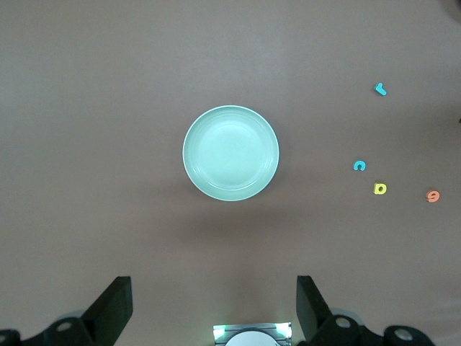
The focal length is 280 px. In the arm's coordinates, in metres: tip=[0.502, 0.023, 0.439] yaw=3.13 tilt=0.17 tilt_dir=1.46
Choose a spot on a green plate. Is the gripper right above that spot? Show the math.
Green plate: pixel (231, 144)
Going straight down, the gripper lands at: (231, 153)
Error right in the image ≈ 0.002 m
Error up in the image ≈ 0.019 m
Image right, in the arm's axes = (cos(yaw), sin(yaw)) = (cos(3.13), sin(3.13)) = (-1.000, 0.012)
Image up, in the arm's axes = (-sin(yaw), cos(yaw)) = (-0.012, -1.000)
Move = error right × image right + error up × image up = 0.002 × (-1.000, 0.012) + 0.019 × (-0.012, -1.000) = (-0.002, -0.019) m
Target = tip + move = (0.502, 0.023) + (-0.002, -0.019) = (0.500, 0.004) m
Length of the move = √((-0.002)² + (-0.019)²) = 0.019 m
Lined up (within 0.02 m)? 0.019 < 0.02, so yes
